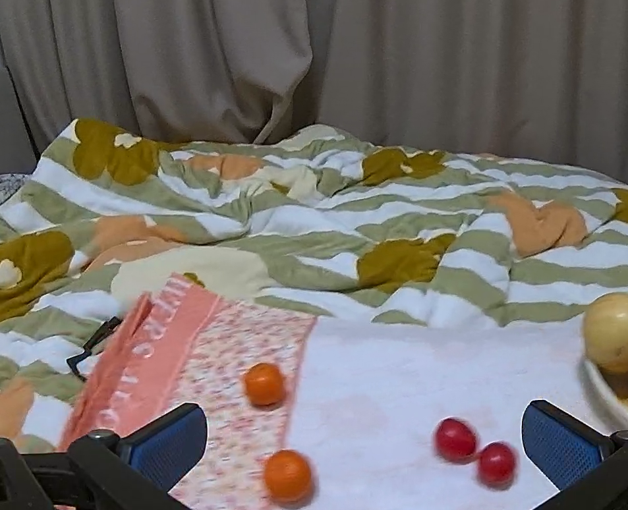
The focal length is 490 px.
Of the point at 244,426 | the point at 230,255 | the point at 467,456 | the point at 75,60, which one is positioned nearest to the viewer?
the point at 467,456

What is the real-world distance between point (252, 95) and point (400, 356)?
3.714ft

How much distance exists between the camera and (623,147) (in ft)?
4.47

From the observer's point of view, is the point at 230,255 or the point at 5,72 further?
the point at 5,72

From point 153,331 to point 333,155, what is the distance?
88.9cm

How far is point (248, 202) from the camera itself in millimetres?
1057

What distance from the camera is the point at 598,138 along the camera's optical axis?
1.39 m

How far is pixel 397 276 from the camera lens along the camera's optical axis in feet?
2.76

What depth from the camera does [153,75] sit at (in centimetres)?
135.9

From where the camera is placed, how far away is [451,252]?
0.85 meters

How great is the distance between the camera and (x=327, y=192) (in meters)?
1.16

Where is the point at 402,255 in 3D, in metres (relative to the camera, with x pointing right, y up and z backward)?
(0.158, 0.000, -0.877)

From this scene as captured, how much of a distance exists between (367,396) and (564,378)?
18.3 cm

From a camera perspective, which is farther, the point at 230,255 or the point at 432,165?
the point at 432,165

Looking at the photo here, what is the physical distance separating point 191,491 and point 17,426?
453 millimetres

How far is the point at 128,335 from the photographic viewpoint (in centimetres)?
45.7

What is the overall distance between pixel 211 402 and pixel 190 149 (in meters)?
1.09

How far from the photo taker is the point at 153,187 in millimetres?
1062

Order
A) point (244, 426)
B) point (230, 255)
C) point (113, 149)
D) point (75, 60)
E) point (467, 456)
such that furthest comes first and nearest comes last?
point (75, 60), point (113, 149), point (230, 255), point (244, 426), point (467, 456)

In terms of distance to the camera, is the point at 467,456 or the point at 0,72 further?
the point at 0,72

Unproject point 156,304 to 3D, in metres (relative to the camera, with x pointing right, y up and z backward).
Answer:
(-0.169, -0.050, -0.506)

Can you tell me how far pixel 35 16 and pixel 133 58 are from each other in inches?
17.24

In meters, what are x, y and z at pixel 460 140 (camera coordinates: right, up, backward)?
(0.455, 0.366, -1.476)
